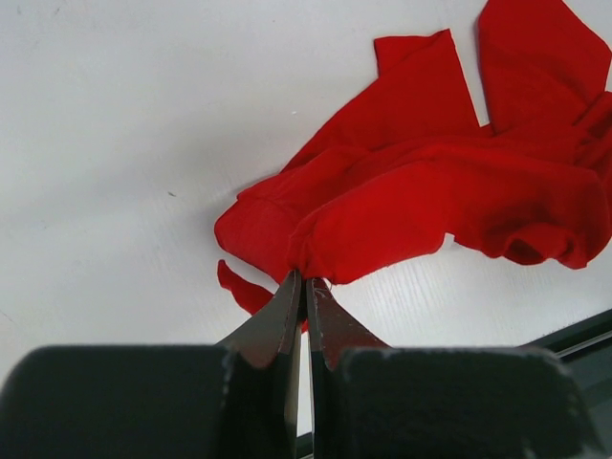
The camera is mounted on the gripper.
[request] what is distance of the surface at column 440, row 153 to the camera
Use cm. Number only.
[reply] 31.8
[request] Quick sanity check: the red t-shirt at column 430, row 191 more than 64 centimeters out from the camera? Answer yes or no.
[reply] No.
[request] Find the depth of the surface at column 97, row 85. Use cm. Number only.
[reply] 32.3
